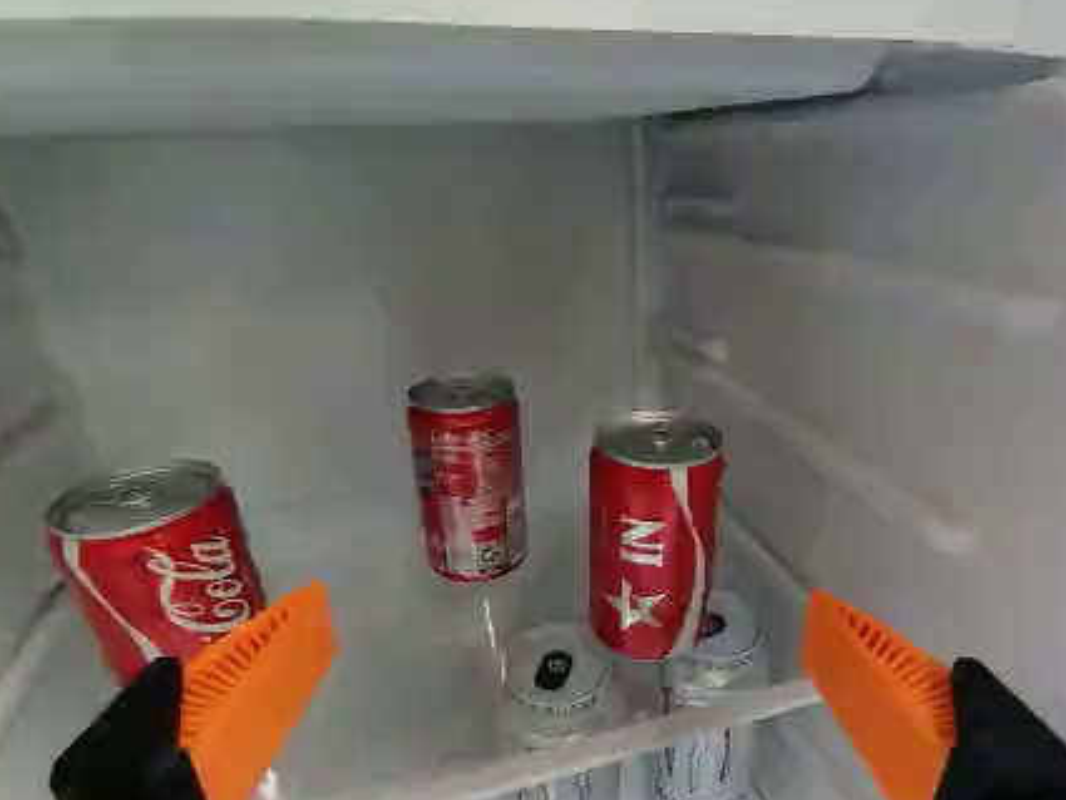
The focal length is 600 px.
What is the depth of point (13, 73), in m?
0.113
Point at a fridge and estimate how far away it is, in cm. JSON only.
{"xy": [911, 159], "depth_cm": 21.9}
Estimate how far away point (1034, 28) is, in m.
0.158
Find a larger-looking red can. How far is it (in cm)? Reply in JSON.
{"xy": [460, 415], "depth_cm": 28.7}
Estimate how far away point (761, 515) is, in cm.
35.2
